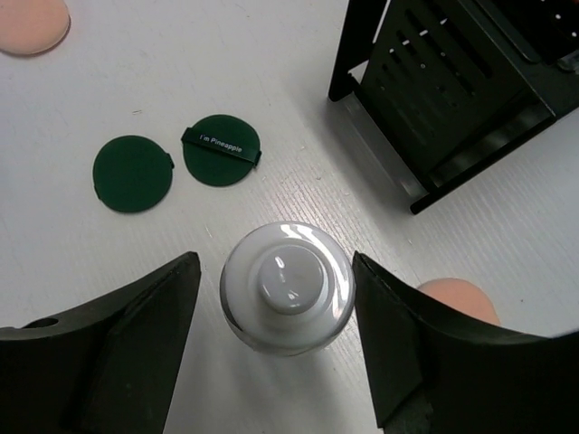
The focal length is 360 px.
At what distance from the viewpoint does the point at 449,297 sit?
0.722ft

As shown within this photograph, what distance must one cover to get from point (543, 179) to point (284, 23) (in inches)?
8.81

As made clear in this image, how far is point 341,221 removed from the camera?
0.780ft

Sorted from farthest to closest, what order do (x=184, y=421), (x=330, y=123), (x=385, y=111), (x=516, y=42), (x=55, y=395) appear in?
(x=330, y=123)
(x=385, y=111)
(x=184, y=421)
(x=516, y=42)
(x=55, y=395)

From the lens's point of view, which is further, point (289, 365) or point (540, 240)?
point (540, 240)

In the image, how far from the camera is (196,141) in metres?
0.238

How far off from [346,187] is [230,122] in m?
0.093

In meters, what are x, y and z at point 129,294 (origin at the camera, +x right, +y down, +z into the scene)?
(-0.044, 0.020, 0.097)

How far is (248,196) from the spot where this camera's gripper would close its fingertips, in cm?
9.9

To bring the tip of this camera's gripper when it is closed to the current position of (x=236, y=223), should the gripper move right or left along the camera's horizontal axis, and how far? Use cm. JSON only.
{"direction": "left", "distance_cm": 2.9}

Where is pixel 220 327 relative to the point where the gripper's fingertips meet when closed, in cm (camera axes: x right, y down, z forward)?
(-3.7, 4.9, 7.0)

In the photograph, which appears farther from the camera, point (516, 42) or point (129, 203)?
point (129, 203)

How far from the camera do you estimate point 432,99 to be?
0.177 metres

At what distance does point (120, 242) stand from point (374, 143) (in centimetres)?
18.6

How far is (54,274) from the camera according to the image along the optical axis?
22.4 cm

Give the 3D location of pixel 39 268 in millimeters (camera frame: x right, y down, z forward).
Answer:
(-161, 29, 225)

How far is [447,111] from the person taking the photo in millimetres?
171

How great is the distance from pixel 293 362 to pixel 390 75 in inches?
6.98

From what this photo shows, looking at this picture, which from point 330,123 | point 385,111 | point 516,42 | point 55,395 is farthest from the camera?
point 330,123

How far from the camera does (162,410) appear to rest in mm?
111

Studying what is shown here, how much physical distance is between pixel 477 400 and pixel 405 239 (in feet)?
0.609

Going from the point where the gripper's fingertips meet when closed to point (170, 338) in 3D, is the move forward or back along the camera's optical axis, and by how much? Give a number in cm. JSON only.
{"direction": "back", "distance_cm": 3.3}

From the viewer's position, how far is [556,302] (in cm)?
22.9

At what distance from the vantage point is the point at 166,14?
273 mm

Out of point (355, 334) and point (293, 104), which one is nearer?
point (355, 334)

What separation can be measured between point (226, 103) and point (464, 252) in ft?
0.639

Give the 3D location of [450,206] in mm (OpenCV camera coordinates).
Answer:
(110, -11, 242)
